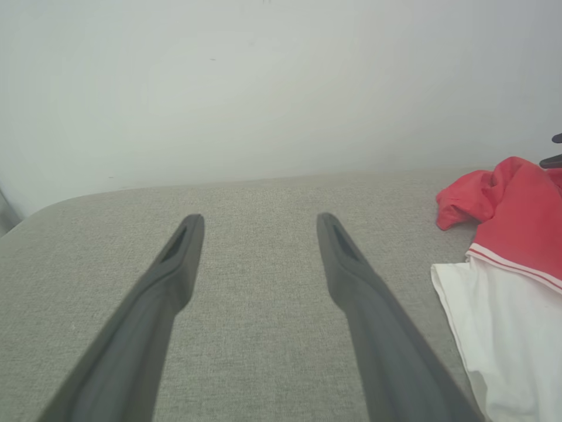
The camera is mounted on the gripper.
Tell me how far into the scene the point at 269,156 sits, measured from the camera.
62.2 centimeters
Tell me how far into the scene the point at 126,98 sits, measured from the camera.
53.3 centimeters
Tell me how far into the scene the point at 338,317 sits, measured from the camera.
22.6 centimeters
